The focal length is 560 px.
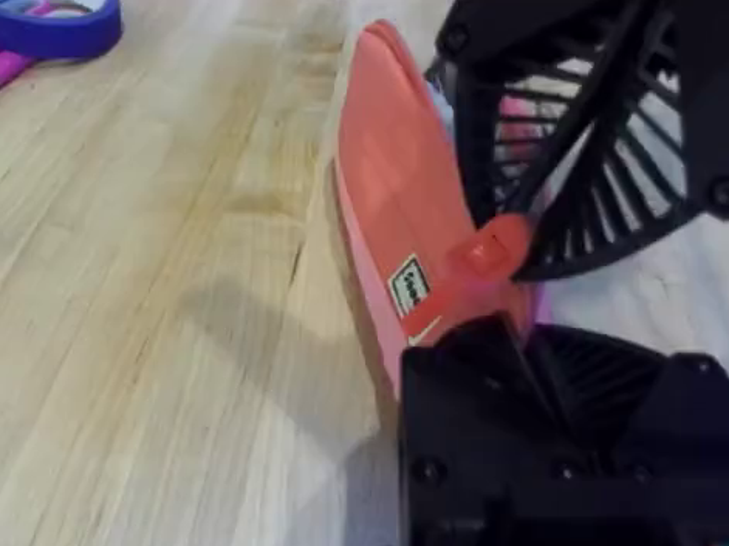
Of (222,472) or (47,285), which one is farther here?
(47,285)

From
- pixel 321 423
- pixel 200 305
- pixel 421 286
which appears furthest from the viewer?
pixel 200 305

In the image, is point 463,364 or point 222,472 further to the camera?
point 222,472

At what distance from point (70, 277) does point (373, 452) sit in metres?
0.17

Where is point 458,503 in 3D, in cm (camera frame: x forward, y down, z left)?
(11.8, 4.9, -2.0)

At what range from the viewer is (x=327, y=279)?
0.30 m

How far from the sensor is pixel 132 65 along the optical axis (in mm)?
403

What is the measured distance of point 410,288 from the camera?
0.21 meters

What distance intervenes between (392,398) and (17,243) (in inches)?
8.22

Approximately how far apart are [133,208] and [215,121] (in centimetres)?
8.8

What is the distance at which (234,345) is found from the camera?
272 mm

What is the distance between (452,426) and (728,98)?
3.69 inches

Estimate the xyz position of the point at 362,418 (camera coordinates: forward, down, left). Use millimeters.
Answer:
(254, 66, 1)

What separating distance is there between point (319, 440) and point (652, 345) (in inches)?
7.13

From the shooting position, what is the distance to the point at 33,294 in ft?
0.93

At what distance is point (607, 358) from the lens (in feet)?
0.52

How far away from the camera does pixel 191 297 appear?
28.8 cm

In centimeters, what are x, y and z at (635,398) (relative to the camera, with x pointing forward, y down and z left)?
(14.6, 3.3, -7.2)

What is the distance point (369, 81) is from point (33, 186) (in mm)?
208

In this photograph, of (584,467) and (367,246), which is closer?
(584,467)

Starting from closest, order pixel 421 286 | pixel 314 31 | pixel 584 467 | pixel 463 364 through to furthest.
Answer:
pixel 584 467
pixel 463 364
pixel 421 286
pixel 314 31

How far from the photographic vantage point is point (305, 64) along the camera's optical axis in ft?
1.39

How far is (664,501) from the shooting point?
9.9 cm
